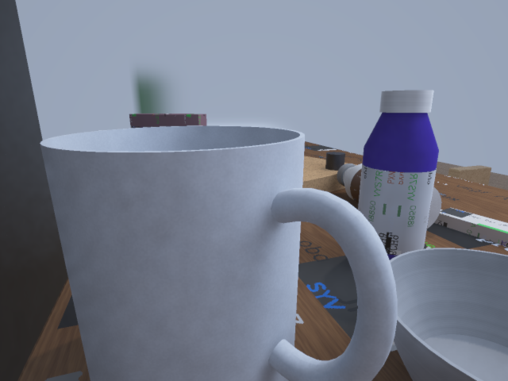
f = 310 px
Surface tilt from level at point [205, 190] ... 90 degrees
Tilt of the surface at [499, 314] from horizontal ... 63 degrees
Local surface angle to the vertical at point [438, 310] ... 28 degrees
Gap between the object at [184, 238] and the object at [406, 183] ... 8.2 cm
